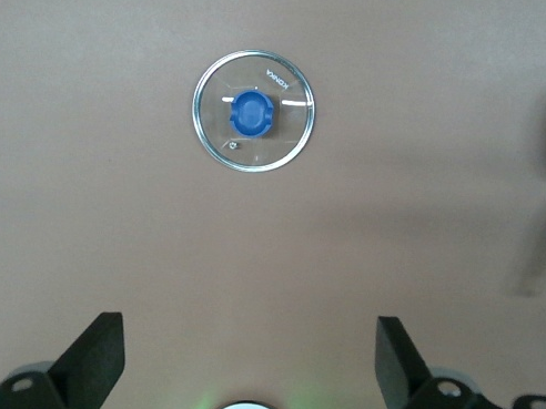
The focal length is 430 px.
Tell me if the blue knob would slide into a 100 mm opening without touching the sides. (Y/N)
Y.
